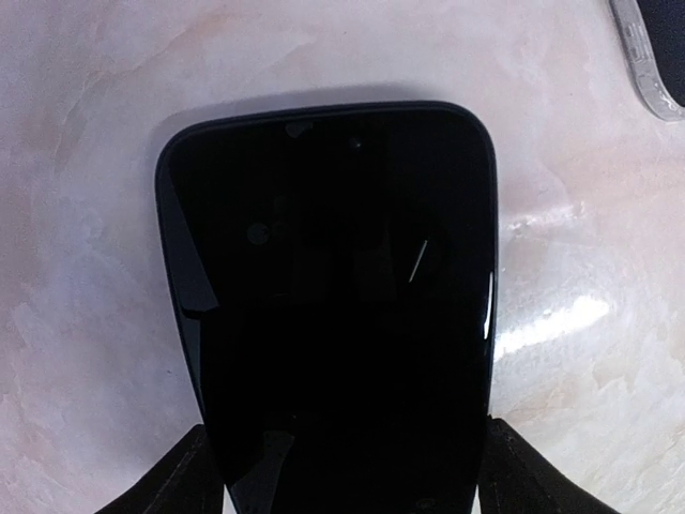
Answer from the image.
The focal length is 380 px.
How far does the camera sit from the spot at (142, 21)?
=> ~0.073m
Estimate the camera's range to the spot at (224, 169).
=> ~0.077m
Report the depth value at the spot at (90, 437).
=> ~0.097m
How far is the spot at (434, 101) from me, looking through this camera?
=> ~0.079m
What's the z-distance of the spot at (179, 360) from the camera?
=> ~0.091m
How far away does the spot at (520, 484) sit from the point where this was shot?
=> ~0.065m
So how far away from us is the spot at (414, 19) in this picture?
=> ~0.075m
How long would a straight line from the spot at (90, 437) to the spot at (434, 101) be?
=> ~0.143m
